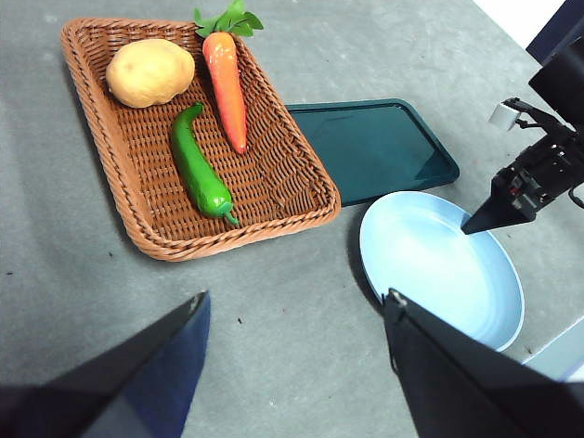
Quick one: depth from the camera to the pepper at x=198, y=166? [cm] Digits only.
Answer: 39.1
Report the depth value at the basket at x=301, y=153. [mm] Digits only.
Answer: 430
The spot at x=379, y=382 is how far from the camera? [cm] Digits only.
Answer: 37.1
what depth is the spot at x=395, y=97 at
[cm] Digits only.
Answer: 65.7
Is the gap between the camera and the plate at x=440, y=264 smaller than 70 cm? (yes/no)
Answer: Yes.
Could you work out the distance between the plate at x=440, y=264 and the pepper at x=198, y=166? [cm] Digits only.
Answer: 28.9
